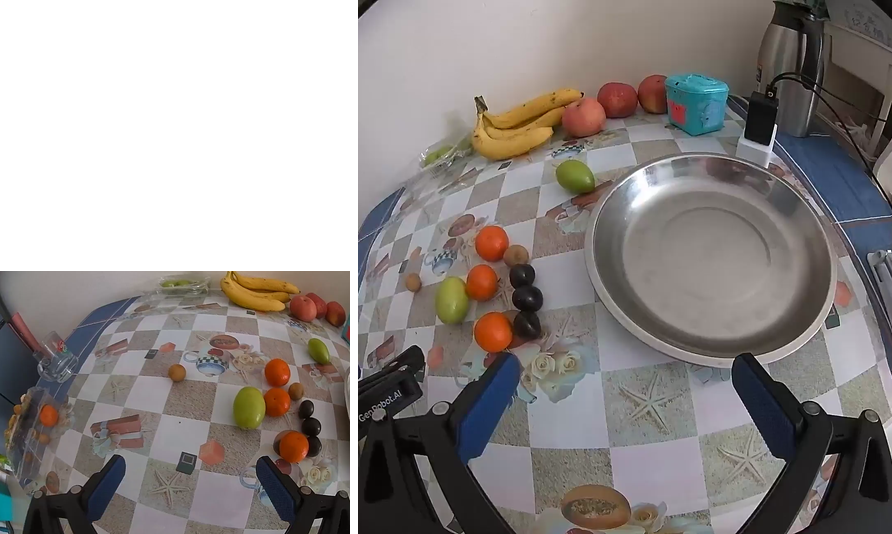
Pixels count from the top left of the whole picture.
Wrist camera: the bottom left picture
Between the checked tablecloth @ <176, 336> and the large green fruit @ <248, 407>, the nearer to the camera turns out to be the large green fruit.
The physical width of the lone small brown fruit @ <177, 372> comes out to 1 inch.
